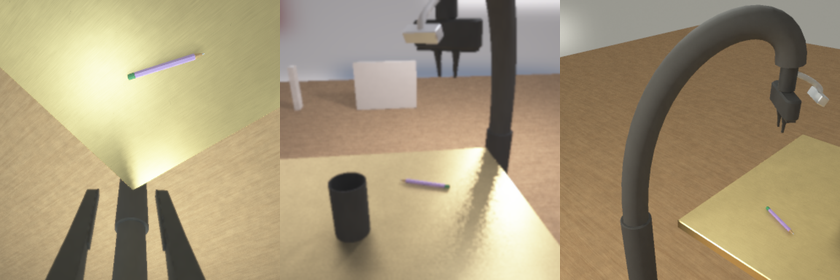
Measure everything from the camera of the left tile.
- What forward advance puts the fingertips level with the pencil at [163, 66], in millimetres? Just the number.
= 264
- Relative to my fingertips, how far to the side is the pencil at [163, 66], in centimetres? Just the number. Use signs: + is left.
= -5.7
